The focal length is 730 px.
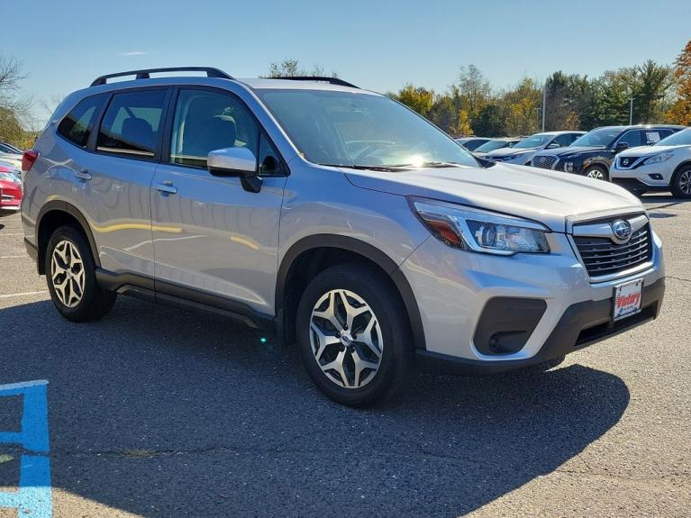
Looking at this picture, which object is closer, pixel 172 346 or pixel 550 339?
pixel 550 339

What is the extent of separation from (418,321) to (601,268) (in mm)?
952

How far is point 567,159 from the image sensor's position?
16.8 m

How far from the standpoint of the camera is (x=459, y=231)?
342 centimetres

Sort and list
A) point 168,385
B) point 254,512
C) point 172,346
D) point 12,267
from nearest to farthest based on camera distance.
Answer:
1. point 254,512
2. point 168,385
3. point 172,346
4. point 12,267

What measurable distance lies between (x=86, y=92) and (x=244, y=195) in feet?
7.43

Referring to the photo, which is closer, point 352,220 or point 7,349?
point 352,220

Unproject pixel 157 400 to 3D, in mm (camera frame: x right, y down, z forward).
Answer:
(-1059, 795, 4098)

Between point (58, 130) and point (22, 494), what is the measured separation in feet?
11.6

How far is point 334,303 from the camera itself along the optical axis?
12.7 ft

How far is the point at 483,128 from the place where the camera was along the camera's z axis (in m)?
73.2

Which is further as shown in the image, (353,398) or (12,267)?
(12,267)

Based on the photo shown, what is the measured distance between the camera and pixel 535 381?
4344 millimetres

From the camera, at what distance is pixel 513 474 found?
10.5 feet

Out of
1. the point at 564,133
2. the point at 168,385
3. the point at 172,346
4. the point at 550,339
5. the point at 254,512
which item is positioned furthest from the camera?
the point at 564,133

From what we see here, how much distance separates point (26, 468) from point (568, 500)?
2351mm

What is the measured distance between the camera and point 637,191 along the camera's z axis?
15.3 m

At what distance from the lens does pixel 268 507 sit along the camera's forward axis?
2.91m

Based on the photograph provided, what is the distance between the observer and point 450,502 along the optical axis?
2.95m

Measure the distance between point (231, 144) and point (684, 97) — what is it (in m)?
64.9

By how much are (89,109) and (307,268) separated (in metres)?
2.56

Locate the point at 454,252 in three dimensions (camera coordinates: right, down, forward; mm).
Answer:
(509, -29, 3400)

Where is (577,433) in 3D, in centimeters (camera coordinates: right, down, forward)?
(115, 87, 361)
